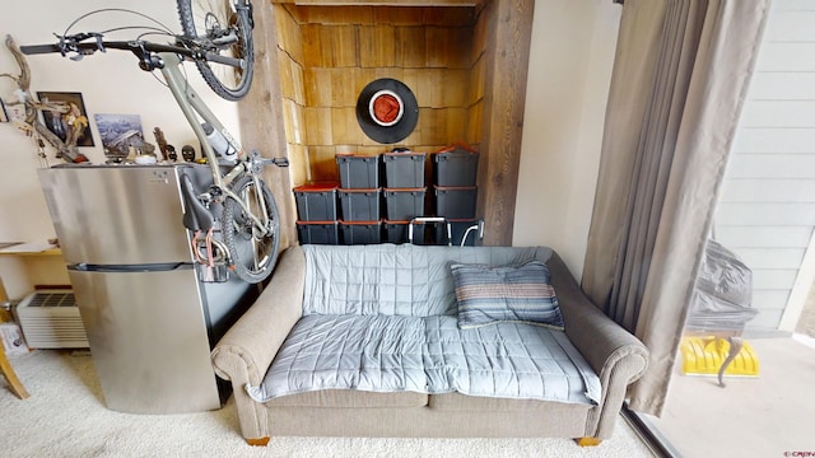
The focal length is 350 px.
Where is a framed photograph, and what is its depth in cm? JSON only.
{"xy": [68, 117], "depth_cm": 174.4}
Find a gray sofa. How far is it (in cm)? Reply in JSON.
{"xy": [411, 405], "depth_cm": 138.8}
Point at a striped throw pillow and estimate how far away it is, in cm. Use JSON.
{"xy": [506, 295], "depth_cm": 169.4}
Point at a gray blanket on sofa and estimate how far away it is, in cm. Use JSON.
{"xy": [417, 333], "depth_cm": 163.6}
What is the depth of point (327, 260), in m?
1.891
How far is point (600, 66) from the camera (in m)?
1.709
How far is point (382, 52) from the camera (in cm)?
225.8
